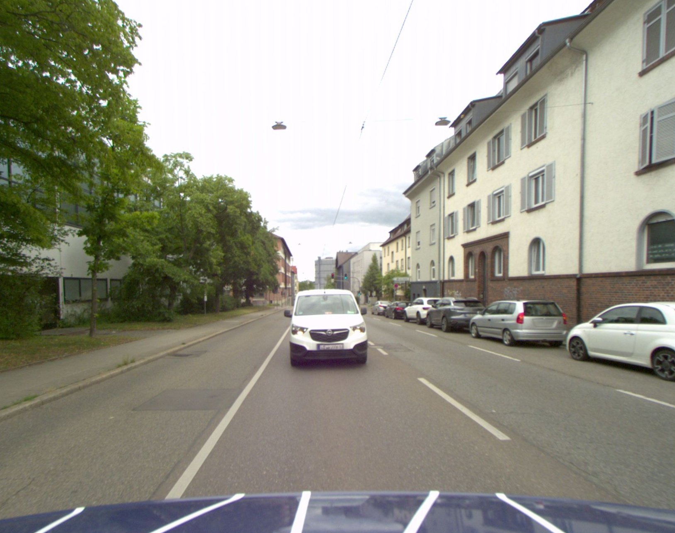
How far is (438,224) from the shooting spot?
32.2m

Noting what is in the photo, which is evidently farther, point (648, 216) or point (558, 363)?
point (648, 216)

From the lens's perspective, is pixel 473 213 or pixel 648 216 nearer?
pixel 648 216

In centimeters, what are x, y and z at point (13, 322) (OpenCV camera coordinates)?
(-1061, 183, 1140)

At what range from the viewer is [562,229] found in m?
16.8

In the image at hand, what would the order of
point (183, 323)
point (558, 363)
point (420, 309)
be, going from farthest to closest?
point (420, 309), point (183, 323), point (558, 363)

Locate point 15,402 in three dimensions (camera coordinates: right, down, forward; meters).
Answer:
(-5.26, 2.21, 5.54)

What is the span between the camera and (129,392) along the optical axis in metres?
6.72

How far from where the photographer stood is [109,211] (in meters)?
12.2

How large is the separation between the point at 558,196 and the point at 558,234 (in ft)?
5.14

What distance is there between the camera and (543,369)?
9250 mm

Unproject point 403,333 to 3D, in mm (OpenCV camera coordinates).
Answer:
(2975, 3173, 17720)

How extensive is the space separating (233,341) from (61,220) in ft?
24.7

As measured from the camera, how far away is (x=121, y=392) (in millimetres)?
6730

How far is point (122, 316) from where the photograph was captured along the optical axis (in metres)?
19.6

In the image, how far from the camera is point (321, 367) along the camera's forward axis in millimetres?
8836

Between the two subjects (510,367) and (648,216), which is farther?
(648,216)

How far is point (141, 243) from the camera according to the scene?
60.5 ft

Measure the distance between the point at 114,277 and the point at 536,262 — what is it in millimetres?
23950

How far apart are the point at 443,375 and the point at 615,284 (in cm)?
932

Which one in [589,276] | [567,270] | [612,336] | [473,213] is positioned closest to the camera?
[612,336]

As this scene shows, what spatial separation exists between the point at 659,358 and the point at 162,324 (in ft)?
64.7

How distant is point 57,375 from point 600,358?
1226 centimetres
